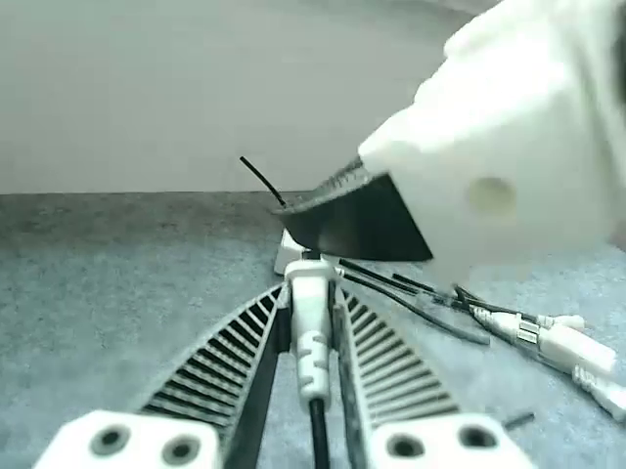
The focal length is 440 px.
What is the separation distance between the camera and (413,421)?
3.16 inches

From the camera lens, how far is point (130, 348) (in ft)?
0.987

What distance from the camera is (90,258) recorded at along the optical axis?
0.381m

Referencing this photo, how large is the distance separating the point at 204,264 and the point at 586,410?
33.0 centimetres

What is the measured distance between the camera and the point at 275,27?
16.36 inches

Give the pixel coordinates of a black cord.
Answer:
(319,430)

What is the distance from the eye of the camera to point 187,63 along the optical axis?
39.6 cm

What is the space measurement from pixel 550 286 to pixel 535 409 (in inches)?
9.30

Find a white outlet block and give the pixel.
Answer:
[288,255]

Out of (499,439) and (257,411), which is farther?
(257,411)

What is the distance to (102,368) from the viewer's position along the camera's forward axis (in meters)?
0.280

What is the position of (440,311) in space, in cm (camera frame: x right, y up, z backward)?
(11.9, -7.1, -41.3)

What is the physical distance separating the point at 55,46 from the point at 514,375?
44.2 centimetres

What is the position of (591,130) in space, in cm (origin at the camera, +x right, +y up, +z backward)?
(5.0, 1.9, -8.0)

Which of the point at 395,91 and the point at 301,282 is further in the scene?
the point at 395,91

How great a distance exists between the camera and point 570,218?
8.7cm

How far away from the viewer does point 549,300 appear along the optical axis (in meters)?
0.482

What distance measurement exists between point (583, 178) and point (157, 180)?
414 mm

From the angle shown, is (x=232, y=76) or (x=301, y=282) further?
(x=232, y=76)
